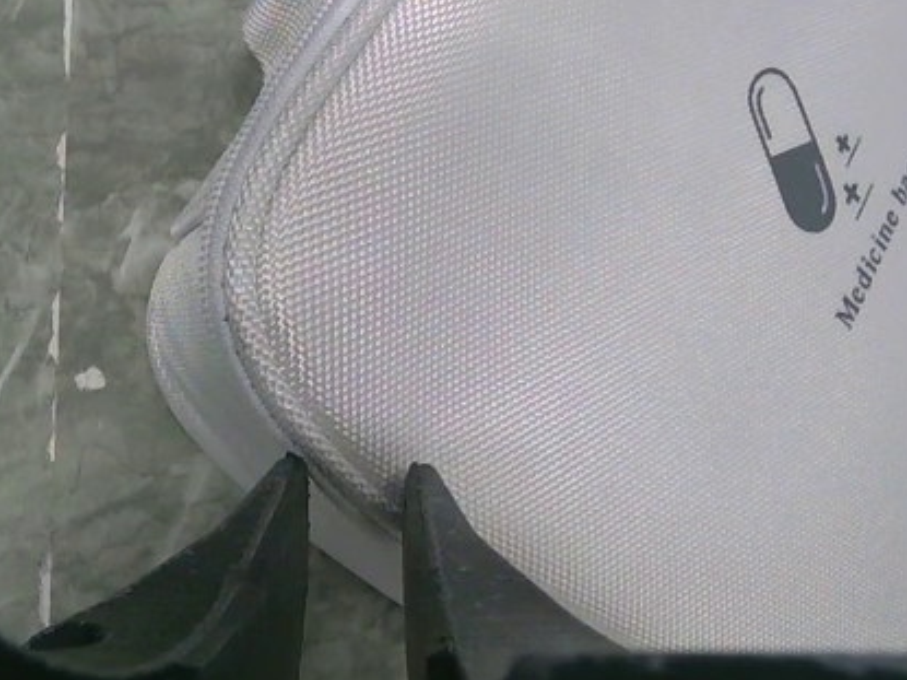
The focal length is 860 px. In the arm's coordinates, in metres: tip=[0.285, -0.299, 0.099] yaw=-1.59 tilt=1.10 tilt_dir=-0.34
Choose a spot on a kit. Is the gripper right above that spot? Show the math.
Kit: at (637, 243)
Spot straight below the gripper: (358, 481)
Gap right in the picture ≈ 0.058 m
Gap up in the picture ≈ 0.049 m
Picture right, in the arm's axes = (cos(yaw), sin(yaw)) = (cos(-1.59), sin(-1.59)) = (-0.019, -1.000)
Picture up, in the arm's axes = (-sin(yaw), cos(yaw)) = (1.000, -0.019)
Move = gap right × picture right + gap up × picture up = 0.058 × (-0.019, -1.000) + 0.049 × (1.000, -0.019) = (0.048, -0.059) m
Target = tip + move = (0.285, -0.299) + (0.048, -0.059) = (0.333, -0.358) m
Length of the move = √(0.048² + (-0.059)²) = 0.076 m
Lined up (within 0.02 m)? 0.076 ≥ 0.02, so no
